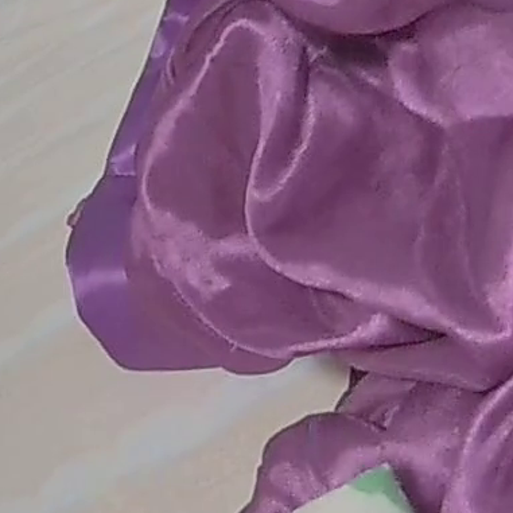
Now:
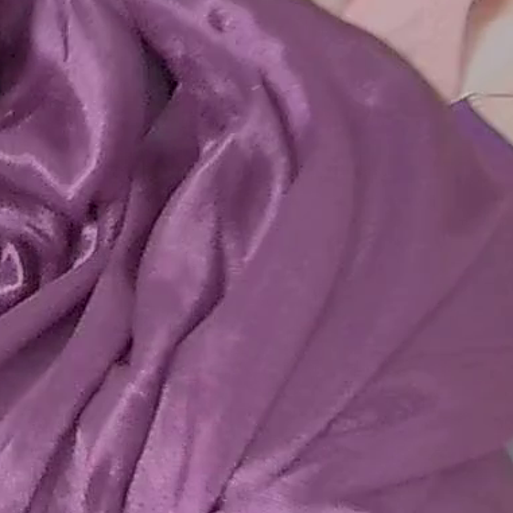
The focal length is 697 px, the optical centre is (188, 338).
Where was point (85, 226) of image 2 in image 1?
moved
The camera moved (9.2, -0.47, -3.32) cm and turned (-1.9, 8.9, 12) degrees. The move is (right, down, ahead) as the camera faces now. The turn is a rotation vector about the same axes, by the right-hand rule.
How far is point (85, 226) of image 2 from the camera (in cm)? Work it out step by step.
Match in image 1: it moved, so can't triangulate
Depth ≈ 11.1 cm
